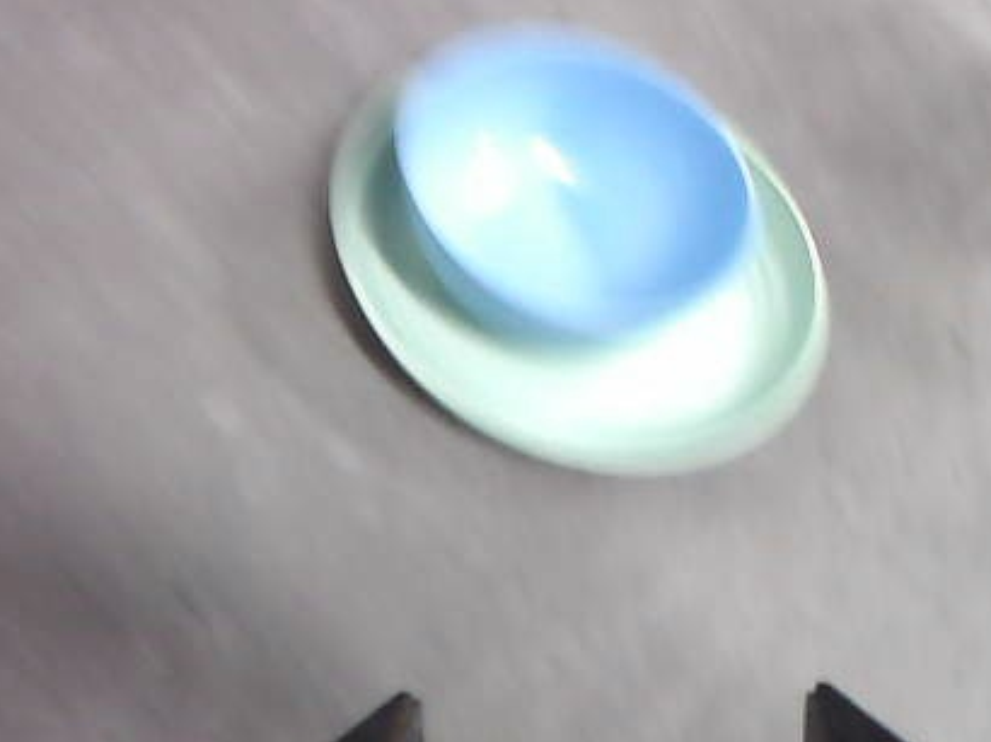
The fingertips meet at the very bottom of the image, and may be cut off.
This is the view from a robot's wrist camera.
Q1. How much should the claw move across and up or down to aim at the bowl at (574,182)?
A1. Move 2.0cm to the left and 1.6cm up.

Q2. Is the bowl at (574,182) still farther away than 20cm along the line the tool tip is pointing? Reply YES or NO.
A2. YES

